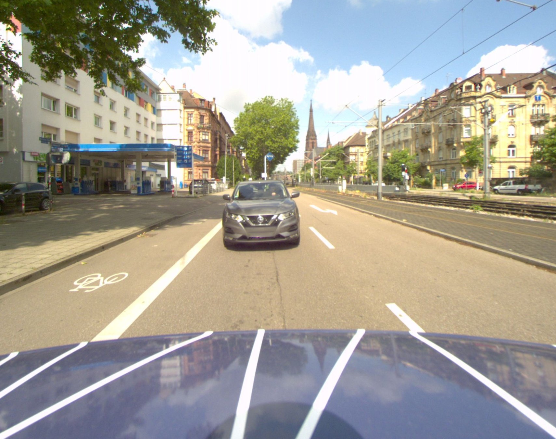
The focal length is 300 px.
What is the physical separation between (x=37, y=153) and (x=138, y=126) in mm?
22199

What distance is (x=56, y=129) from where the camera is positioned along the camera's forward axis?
2642 cm

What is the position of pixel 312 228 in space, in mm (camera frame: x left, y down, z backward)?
(-1132, 261, -10297)

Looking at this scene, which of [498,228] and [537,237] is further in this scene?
[498,228]

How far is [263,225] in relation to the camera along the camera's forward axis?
245 inches

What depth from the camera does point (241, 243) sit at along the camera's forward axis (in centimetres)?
619

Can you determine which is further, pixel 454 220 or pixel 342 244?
pixel 454 220

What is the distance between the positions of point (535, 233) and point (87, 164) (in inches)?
1450

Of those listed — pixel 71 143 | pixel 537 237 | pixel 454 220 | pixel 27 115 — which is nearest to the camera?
pixel 537 237

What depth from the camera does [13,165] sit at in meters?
22.5

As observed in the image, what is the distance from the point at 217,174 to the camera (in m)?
65.4

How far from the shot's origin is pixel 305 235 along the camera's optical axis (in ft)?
29.6

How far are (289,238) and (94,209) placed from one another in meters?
13.6

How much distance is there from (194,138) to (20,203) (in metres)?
44.8

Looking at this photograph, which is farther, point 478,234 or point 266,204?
point 478,234

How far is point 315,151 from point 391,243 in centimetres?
4596

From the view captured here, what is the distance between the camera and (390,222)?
10.5m

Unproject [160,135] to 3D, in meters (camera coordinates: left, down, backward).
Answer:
(22.20, -15.63, -52.51)

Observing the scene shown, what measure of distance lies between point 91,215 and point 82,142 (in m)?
22.8

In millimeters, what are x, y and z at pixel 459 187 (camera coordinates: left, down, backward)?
(-29243, -5443, -49607)

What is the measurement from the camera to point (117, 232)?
933cm

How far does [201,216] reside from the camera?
14502 millimetres

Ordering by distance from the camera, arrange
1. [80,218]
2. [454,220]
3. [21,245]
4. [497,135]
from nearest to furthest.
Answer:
[21,245] → [454,220] → [80,218] → [497,135]
